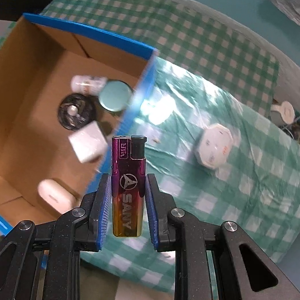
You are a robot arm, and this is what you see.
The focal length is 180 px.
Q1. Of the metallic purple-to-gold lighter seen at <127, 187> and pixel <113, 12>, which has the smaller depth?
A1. The metallic purple-to-gold lighter seen at <127, 187>

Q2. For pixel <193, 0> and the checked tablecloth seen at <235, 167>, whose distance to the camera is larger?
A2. Pixel <193, 0>

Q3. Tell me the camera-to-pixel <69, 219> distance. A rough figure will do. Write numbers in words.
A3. Seven centimetres

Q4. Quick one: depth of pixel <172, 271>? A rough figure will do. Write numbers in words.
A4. Twenty-eight centimetres

